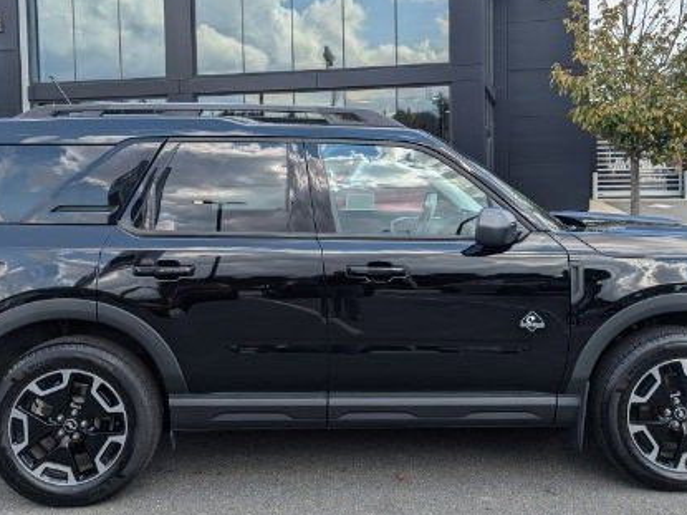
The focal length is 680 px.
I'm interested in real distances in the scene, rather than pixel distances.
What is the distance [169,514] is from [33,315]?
1111 millimetres

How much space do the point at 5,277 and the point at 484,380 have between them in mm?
2303

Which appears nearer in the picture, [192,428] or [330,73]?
[192,428]

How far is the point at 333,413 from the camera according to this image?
10.9ft

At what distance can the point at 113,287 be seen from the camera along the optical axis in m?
3.23

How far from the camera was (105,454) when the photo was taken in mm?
3340

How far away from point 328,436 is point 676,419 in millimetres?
1843

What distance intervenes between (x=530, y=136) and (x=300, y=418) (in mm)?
16306

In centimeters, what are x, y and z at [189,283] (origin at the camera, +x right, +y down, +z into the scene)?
(-72, 12, 322)

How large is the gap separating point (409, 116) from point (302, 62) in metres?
2.87

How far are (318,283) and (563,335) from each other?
3.90 feet

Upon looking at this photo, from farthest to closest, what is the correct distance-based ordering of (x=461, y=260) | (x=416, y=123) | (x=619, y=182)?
(x=619, y=182) → (x=416, y=123) → (x=461, y=260)

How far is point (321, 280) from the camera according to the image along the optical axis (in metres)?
3.20

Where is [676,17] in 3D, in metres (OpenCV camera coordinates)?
(4.43, -3.19, 8.70)

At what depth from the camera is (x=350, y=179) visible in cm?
338

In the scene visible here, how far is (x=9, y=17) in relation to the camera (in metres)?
16.9

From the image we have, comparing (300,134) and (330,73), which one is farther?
(330,73)

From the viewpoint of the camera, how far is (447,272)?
320 cm

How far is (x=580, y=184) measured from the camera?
18.0 meters

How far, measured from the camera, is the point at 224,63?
16.0m

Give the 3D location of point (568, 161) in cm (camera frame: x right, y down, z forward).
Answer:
(608, -259, 1804)

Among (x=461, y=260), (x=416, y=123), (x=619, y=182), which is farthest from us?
(x=619, y=182)
